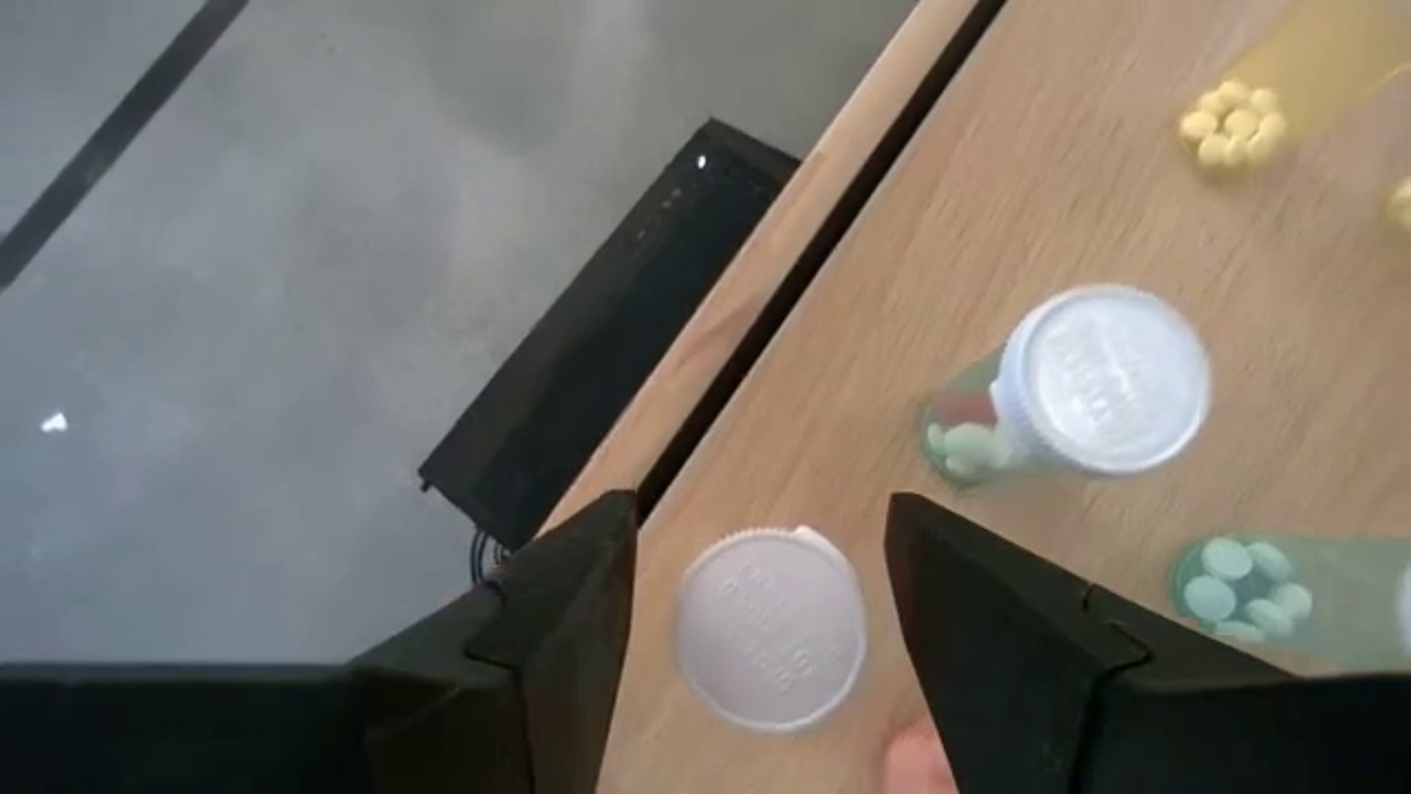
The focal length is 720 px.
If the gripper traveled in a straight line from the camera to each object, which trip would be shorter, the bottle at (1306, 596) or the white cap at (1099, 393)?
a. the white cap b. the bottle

a

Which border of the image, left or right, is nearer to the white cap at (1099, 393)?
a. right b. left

a

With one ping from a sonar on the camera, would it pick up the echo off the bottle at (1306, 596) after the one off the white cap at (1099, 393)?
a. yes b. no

a

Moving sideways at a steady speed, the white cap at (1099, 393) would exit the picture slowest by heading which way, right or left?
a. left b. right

a

